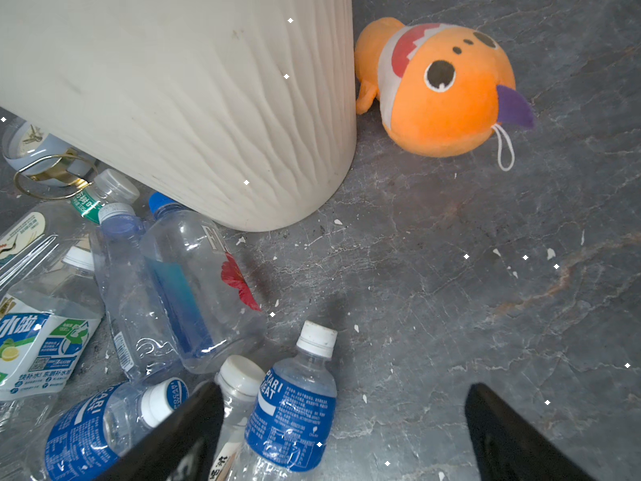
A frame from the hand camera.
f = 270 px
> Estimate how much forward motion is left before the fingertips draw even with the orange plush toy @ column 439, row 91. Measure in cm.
17.6
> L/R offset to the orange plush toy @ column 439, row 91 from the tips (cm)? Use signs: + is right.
+7.7
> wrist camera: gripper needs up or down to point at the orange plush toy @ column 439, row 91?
up
